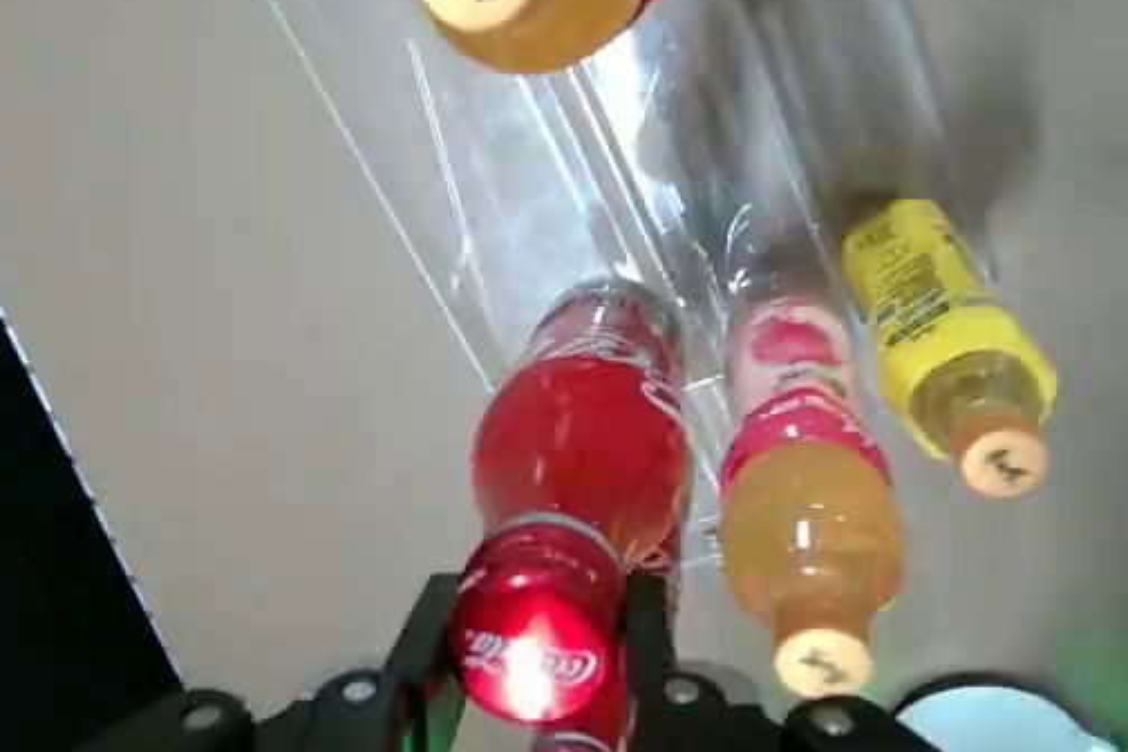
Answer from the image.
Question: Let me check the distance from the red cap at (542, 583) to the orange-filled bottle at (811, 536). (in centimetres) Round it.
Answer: 19cm

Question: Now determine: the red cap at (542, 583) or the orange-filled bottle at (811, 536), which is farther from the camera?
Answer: The orange-filled bottle

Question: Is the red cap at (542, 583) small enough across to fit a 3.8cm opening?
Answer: Yes

